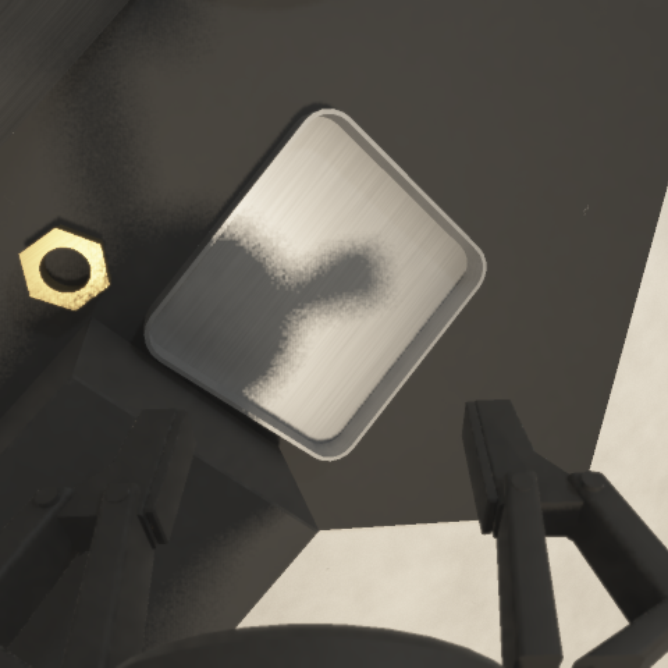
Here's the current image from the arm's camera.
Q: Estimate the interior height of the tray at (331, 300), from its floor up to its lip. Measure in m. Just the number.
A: 0.014
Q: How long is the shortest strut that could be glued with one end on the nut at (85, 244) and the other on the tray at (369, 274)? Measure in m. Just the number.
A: 0.018
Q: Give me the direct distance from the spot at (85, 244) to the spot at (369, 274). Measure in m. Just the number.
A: 0.114
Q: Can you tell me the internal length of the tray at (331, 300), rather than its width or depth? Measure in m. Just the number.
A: 0.115
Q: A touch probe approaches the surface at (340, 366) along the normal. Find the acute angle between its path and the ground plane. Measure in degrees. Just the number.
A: 90
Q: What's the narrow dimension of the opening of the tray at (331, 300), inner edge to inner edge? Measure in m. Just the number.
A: 0.102
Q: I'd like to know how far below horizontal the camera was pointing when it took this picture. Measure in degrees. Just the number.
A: 66
